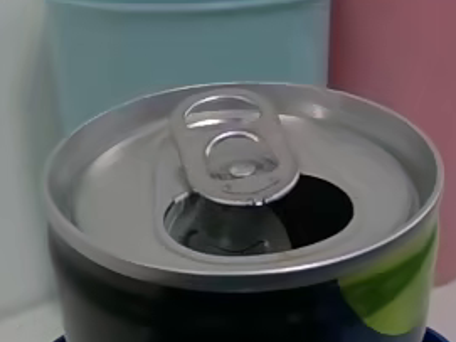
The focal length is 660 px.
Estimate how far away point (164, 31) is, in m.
0.299
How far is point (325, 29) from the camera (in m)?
0.349
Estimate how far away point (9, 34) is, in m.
0.402
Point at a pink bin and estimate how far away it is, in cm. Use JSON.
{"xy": [431, 37], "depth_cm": 39.6}
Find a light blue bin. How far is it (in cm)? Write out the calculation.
Position in the image: (106, 37)
Edges: (52, 56), (328, 10)
Apparent size = sqrt((328 - 52)^2 + (56 - 10)^2) = 280 px
Actual size: about 14.3 cm
Depth = focal length * actual size / apparent size = 660 * 14.3 / 280 = 33.7 cm
